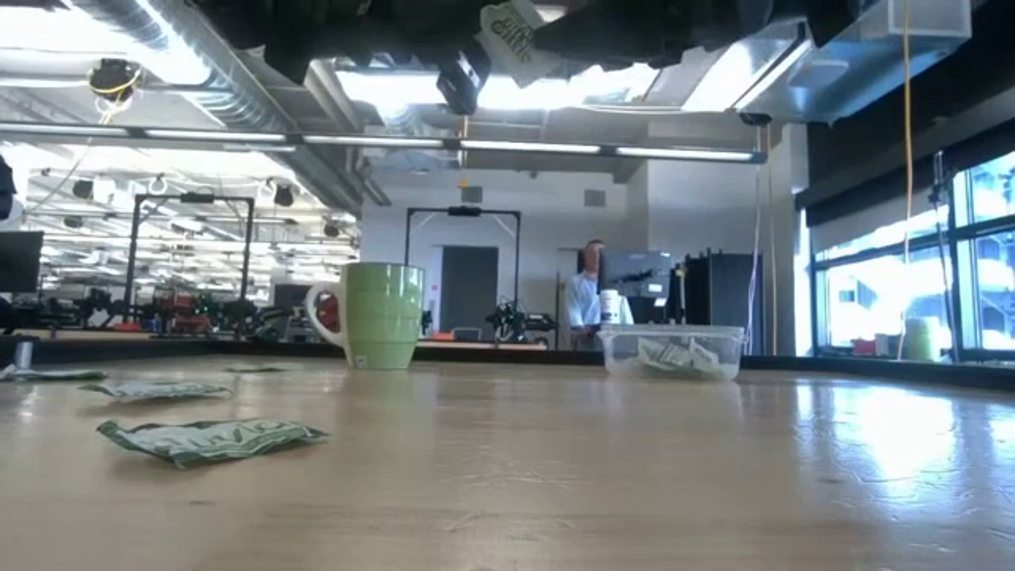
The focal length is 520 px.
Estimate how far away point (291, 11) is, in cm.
38.5
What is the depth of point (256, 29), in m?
0.413
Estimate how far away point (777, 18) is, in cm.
34.4
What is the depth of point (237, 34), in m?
0.412
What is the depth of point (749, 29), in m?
0.265
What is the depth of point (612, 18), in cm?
32.4
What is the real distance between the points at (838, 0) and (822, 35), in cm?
2.4
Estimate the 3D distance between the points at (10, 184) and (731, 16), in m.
0.529
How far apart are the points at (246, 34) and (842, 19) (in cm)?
43.7
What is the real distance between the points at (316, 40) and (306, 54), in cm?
3.0
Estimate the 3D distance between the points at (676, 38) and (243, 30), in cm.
32.9
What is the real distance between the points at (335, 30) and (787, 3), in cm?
30.6
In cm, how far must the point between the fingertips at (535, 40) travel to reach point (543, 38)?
0.7
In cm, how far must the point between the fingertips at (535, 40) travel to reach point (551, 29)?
1.3
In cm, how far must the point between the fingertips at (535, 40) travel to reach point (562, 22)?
2.0
